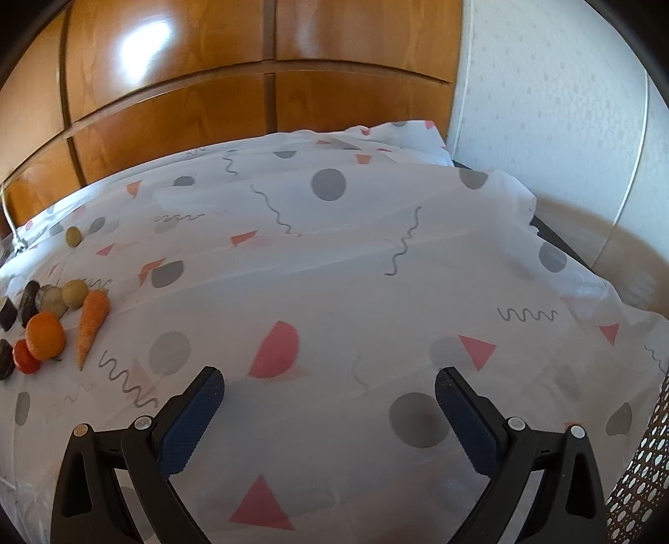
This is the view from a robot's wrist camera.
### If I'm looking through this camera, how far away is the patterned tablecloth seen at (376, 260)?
Approximately 0.185 metres.

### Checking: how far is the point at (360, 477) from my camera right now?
Approximately 0.088 metres.

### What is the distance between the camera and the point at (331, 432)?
Approximately 0.103 metres.

